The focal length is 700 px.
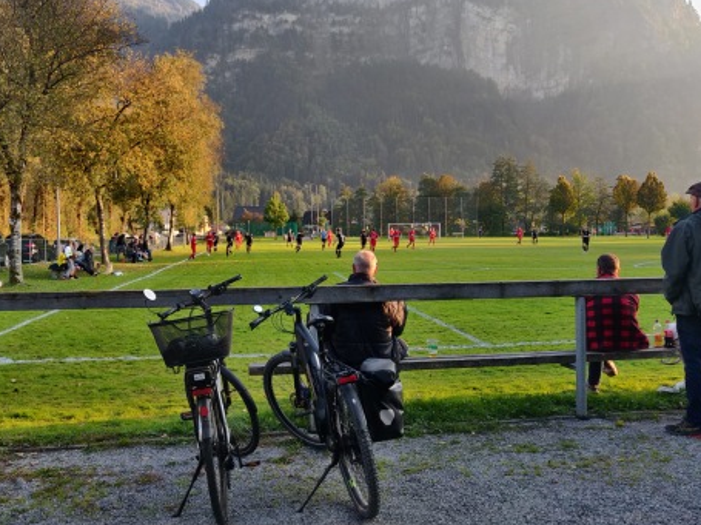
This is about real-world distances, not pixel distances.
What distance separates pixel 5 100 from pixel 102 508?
23.7m

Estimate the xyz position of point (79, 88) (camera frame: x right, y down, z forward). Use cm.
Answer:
(-1028, -660, 2622)

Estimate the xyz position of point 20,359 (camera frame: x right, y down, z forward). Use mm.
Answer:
(-5035, 1482, 10657)

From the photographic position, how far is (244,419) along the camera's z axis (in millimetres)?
5295

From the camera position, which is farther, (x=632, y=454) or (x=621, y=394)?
(x=621, y=394)

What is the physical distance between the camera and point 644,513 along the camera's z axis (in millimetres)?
4058

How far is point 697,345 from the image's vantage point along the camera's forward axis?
18.1ft

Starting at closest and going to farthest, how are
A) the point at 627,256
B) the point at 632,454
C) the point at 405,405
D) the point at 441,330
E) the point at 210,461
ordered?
the point at 210,461 < the point at 632,454 < the point at 405,405 < the point at 441,330 < the point at 627,256

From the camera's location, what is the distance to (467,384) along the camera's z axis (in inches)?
343

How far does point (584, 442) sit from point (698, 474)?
33.3 inches

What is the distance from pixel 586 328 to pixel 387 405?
3108 millimetres

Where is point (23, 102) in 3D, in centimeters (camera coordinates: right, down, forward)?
(-1157, -567, 2446)

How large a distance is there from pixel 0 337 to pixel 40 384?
4556 millimetres

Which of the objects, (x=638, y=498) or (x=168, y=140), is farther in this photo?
(x=168, y=140)

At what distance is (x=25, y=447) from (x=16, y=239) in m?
21.8

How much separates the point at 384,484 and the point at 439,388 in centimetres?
388

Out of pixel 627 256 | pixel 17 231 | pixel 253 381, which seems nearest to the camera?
pixel 253 381

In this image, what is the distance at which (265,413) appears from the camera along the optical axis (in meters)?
6.13

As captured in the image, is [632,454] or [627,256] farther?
[627,256]

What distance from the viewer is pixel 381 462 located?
4887 mm

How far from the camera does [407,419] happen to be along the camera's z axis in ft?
19.2

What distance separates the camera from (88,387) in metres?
8.71

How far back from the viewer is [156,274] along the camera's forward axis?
29.3m
